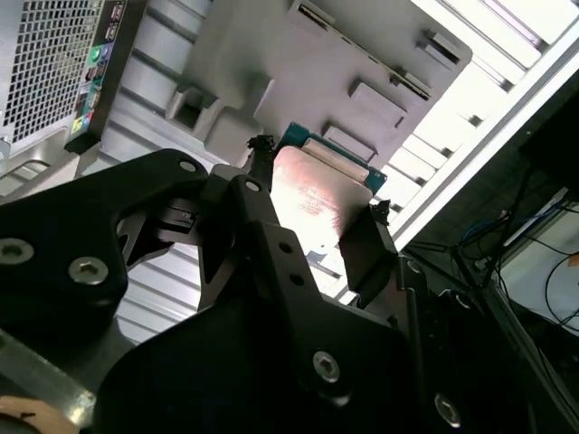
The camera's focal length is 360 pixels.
Distance of the spot at (406, 62) from the lens?
[a] 32 centimetres [b] 9 centimetres [c] 21 centimetres [d] 13 centimetres
a
What's the camera's distance to the spot at (460, 229)?
[a] 56 centimetres [b] 89 centimetres [c] 140 centimetres [d] 36 centimetres
c
What's the range from the camera to the spot at (427, 239)?
[a] 568 centimetres [b] 285 centimetres [c] 143 centimetres [d] 1133 centimetres
c
I'd like the distance from the camera to the spot at (414, 305).
[a] 5 centimetres [b] 17 centimetres [c] 9 centimetres [d] 31 centimetres
c
